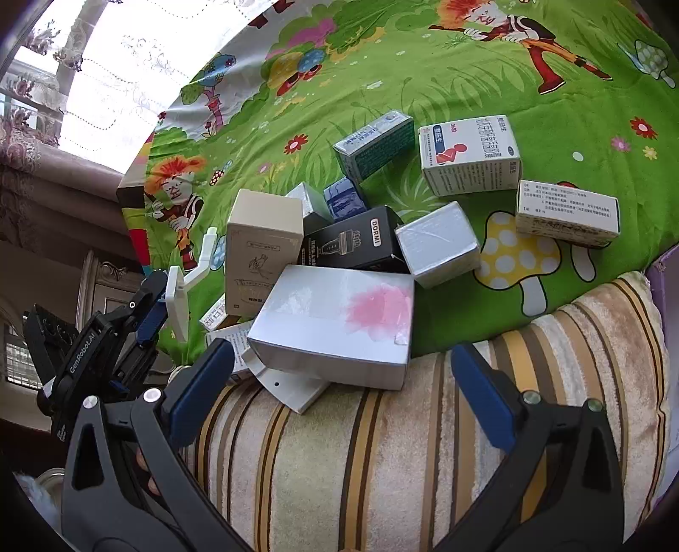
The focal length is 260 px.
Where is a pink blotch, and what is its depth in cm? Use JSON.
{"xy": [380, 311], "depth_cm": 14.0}
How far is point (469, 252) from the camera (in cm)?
13.3
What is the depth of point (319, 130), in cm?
29.3
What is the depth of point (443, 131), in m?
0.155
